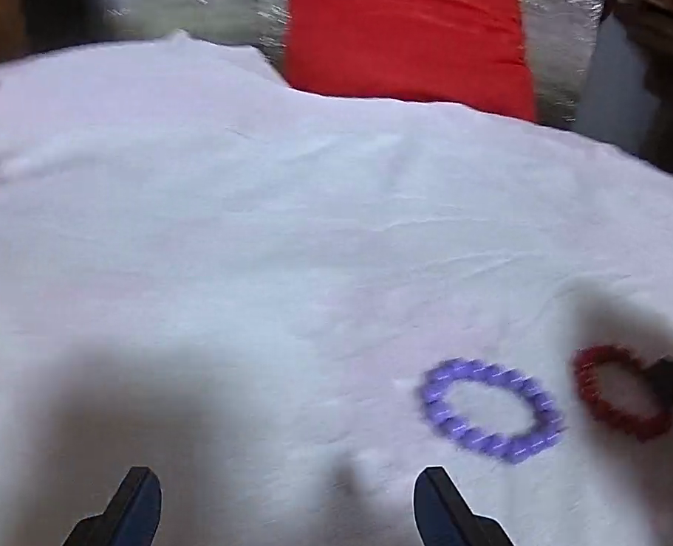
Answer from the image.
Along the camera's viewing axis, the red cushion near (x=402, y=13) is 63.2 cm out.
The red cushion near (x=402, y=13) lies at a distance from the point at (x=614, y=468) of about 68.3 cm.
From the viewpoint of this photo, the point at (x=451, y=278) is 24.8 cm away.
Measured from the camera, the point at (x=97, y=506) is 13.5 cm away.
